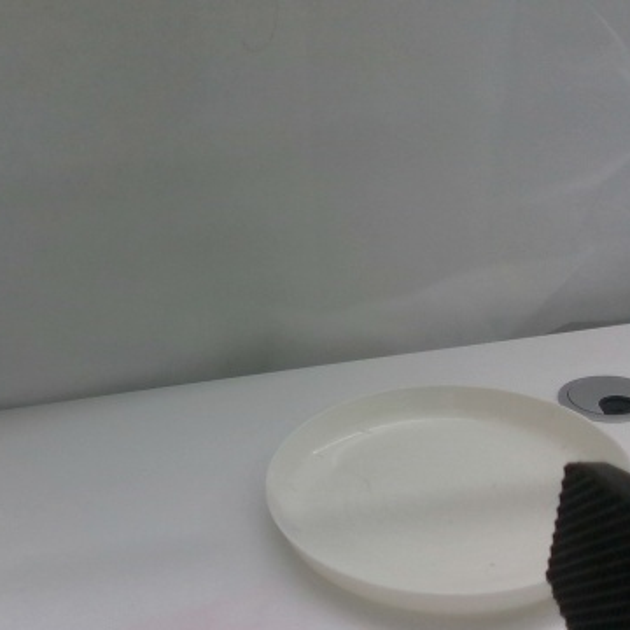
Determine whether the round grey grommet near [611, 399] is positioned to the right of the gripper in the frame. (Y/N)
Y
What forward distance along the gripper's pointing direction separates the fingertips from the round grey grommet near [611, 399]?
roughly 35 centimeters
